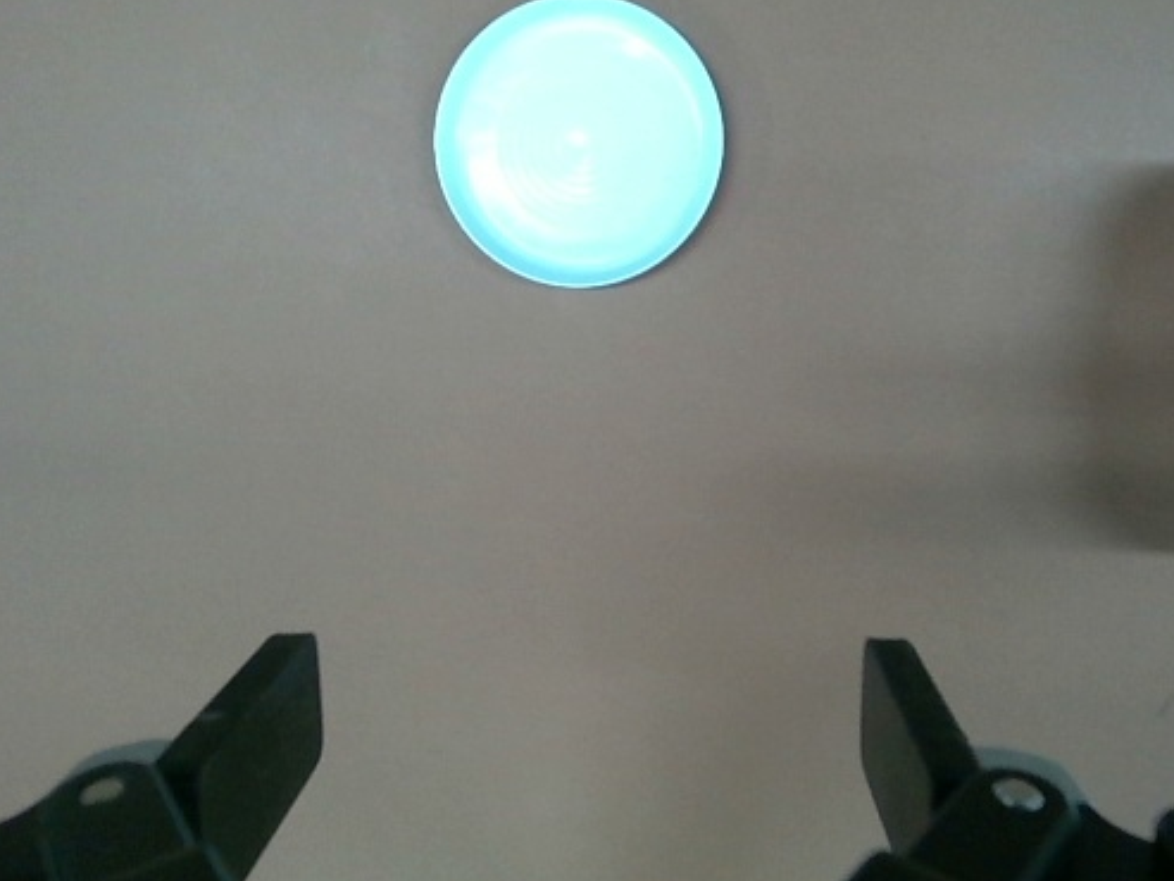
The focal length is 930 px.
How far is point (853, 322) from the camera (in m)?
0.612
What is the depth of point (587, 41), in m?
0.593
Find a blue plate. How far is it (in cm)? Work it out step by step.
Pixel: (579, 129)
Endpoints: (436, 140), (722, 140)
Size in the image = 722 - 436 = 286 px
Actual size ~ 18.4 cm
Depth = focal length * actual size / size in the image = 930 * 18.4 / 286 = 59.8 cm
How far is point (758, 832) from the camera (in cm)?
65.0
